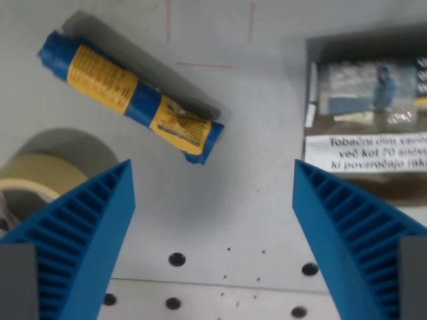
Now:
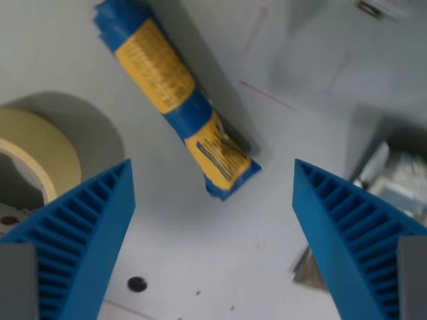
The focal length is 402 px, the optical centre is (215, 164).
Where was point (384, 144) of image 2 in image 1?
[313, 63]
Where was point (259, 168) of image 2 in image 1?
[222, 126]
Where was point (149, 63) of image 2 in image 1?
[91, 79]
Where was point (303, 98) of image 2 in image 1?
[233, 55]
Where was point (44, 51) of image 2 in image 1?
[24, 103]
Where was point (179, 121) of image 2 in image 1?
[138, 115]
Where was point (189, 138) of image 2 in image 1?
[151, 124]
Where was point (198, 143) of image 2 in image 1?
[158, 125]
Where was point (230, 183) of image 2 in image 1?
[200, 147]
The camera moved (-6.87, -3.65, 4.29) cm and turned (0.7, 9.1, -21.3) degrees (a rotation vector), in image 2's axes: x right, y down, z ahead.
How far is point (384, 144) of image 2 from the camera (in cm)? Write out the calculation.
Same point in image 1: (313, 63)
Lens distortion: small
Corrected for the turn = (313, 63) rotated by (-0.7, -9.1, 21.3) degrees = (276, 101)
Disparity in x = 276 - 384 = -108 px
Pixels from centre = 276 - 215 = 61 px
Depth = (focal length * move right - pixels from centre * move ahead) / disparity = (402 * (-6.87) - 61 * 4.29) / (-108) = (-2761.74 - 261.69) / (-108) = -3023.43 / (-108) = 28.0 cm
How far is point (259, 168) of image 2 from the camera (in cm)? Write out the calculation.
Same point in image 1: (222, 126)
Lens distortion: small
Corrected for the turn = (222, 126) rotated by (-0.7, -9.1, 21.3) degrees = (172, 124)
Disparity in x = 172 - 259 = -87 px
Pixels from centre = 172 - 215 = -43 px
Depth = (focal length * move right - pixels from centre * move ahead) / disparity = (402 * (-6.87) - (-43) * 4.29) / (-87) = (-2761.74 - (-184.47)) / (-87) = -2577.27 / (-87) = 29.6 cm
